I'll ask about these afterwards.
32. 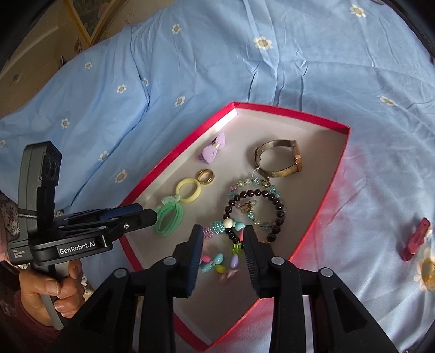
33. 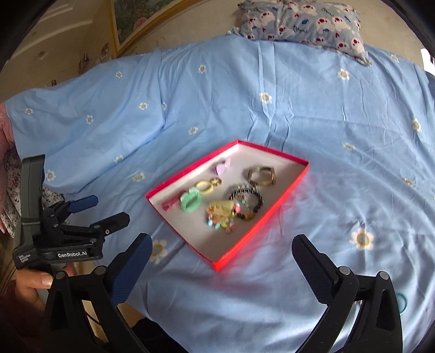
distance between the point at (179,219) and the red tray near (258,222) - 141 mm
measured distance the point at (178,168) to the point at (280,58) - 544 mm
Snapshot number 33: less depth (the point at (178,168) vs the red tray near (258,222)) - the red tray near (258,222)
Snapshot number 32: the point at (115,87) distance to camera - 545 mm
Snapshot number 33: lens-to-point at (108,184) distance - 499 mm
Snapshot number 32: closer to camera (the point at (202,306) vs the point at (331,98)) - the point at (202,306)
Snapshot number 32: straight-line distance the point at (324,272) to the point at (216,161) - 198 mm
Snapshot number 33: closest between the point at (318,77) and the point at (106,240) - the point at (106,240)
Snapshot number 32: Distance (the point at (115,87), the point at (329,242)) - 871 mm
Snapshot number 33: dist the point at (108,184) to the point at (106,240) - 281 mm
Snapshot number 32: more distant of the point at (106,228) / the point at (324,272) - the point at (106,228)
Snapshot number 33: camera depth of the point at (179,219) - 288 mm
